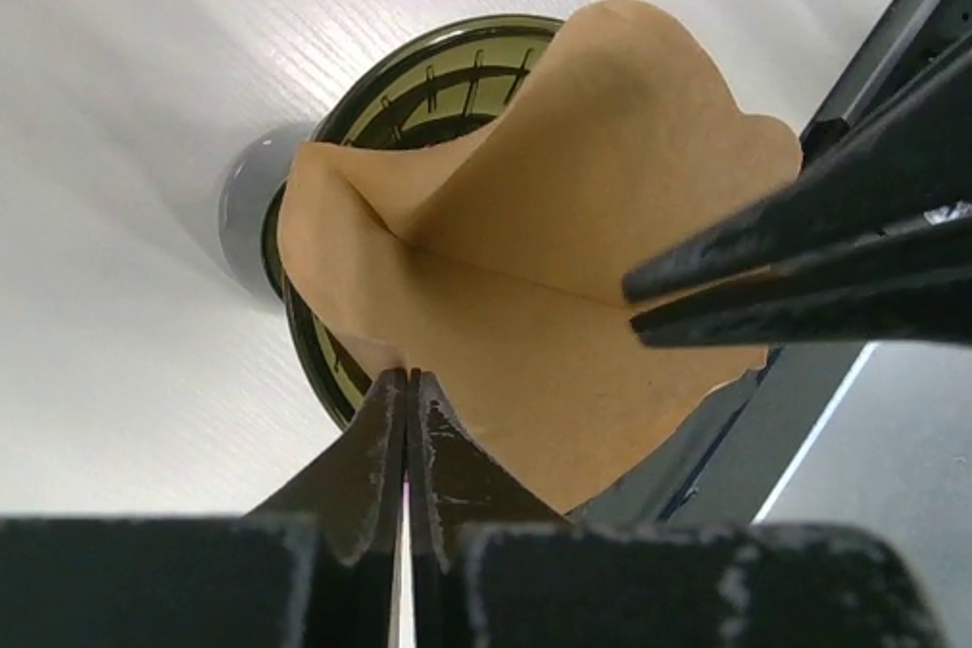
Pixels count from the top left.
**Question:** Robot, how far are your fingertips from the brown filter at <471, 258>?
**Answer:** Approximately 2 inches

